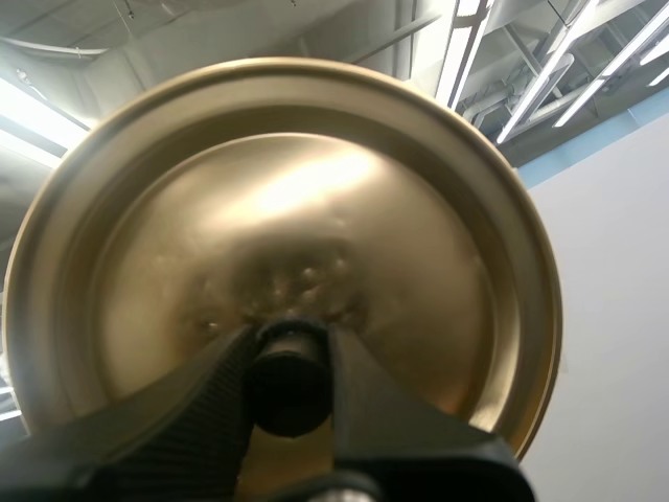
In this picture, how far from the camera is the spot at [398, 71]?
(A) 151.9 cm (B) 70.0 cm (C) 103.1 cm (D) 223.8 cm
(D)

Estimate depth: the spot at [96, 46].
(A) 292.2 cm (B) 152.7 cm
(B)

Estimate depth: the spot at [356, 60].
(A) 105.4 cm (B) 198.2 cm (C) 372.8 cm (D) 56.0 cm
(B)

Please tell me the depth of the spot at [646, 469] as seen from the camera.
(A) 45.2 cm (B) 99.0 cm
(A)

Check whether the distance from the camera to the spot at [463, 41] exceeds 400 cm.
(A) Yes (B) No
(B)

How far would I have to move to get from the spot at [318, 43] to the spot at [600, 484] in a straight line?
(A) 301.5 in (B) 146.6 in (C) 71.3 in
(C)

